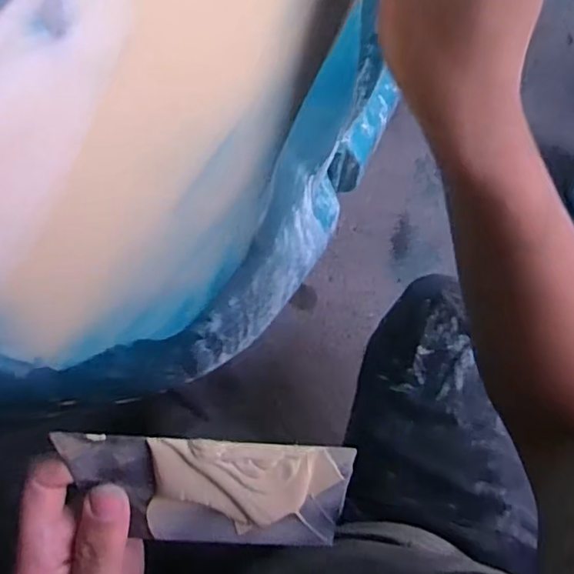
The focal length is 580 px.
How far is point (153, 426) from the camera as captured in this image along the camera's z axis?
820 millimetres

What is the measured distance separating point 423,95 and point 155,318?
181mm

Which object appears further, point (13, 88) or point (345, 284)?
point (345, 284)

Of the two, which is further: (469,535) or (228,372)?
(228,372)

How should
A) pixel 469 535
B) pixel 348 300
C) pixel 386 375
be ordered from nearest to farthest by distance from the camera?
pixel 469 535, pixel 386 375, pixel 348 300

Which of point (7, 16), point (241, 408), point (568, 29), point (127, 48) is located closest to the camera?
point (7, 16)

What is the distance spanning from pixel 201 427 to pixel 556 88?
1.21 m

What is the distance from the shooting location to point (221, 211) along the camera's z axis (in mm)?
308

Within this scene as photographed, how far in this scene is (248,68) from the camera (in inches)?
9.74

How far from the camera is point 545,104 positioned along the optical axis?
1478 millimetres

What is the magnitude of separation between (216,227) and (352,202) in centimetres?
91.4

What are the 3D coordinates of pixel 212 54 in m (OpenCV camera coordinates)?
(-0.028, -0.088, 0.220)

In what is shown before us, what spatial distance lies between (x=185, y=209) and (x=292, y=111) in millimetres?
100

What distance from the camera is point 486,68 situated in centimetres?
25.4

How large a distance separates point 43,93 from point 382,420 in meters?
0.62

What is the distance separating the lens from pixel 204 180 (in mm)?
268

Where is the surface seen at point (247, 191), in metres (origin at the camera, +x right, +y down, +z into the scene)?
(-0.022, -0.054, 0.329)

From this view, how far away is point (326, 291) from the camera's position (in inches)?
43.87

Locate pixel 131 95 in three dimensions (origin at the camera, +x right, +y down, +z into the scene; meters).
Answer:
(-0.051, -0.063, 0.191)

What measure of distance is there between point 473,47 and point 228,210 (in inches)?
5.75

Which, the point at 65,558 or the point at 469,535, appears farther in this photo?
the point at 469,535

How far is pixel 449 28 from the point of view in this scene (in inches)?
9.65

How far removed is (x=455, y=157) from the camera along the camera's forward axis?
0.917 ft
